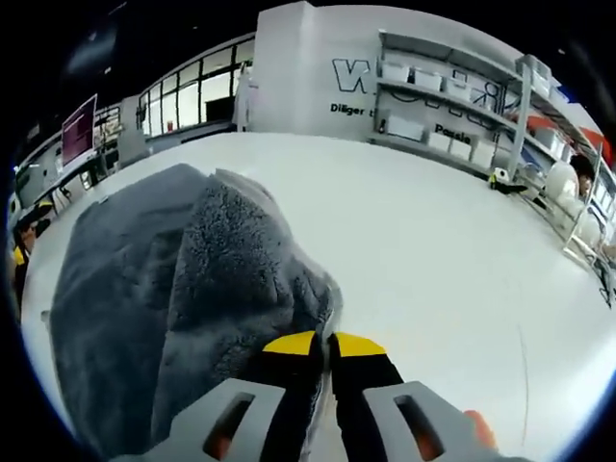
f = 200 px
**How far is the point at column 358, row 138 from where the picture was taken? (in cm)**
223.9 centimeters

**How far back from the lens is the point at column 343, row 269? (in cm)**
18.1 centimeters

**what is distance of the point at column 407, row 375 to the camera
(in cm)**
10.1 centimeters

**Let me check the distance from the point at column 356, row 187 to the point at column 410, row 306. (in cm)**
24.4 centimeters

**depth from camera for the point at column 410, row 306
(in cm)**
15.0 centimeters

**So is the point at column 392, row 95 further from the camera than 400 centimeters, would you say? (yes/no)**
no

